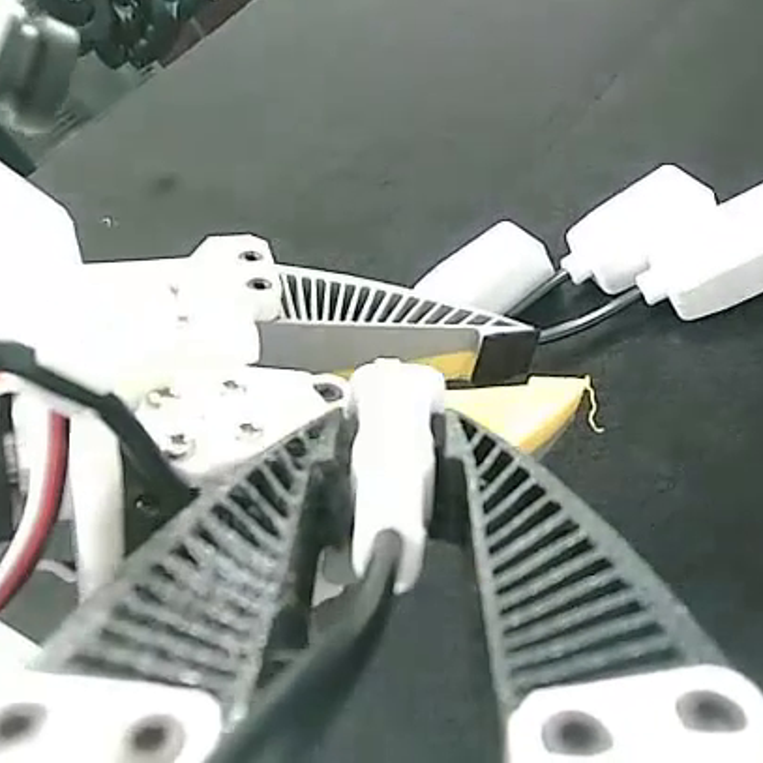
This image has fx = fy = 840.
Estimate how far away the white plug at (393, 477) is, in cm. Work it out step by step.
Physical size: about 1.2 cm
Opposite edges: (351, 477), (433, 477)
Apparent size = 433 - 351 = 82 px
Depth = focal length * physical size / apparent size = 840 * 1.2 / 82 = 12.3 cm
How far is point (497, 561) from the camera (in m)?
0.096
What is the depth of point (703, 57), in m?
0.357
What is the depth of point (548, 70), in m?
0.399
